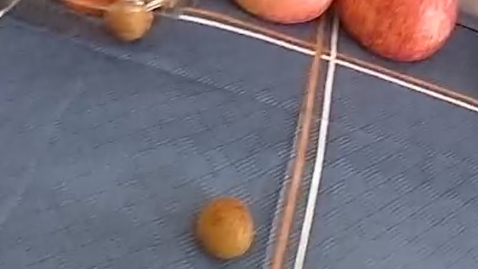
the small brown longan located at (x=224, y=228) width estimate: 2.5 cm.
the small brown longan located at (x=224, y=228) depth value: 21.5 cm.
